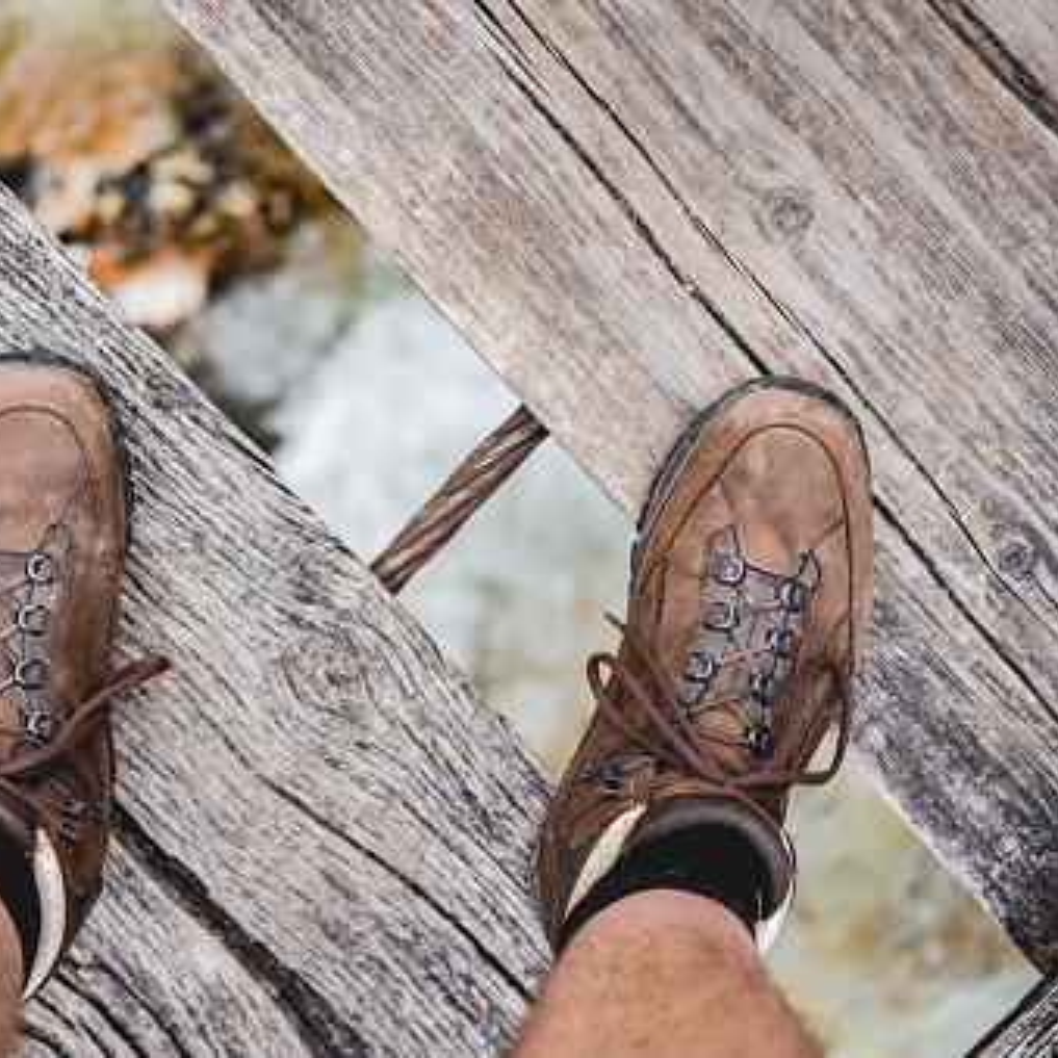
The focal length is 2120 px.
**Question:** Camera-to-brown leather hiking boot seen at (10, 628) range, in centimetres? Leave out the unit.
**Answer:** 100.5

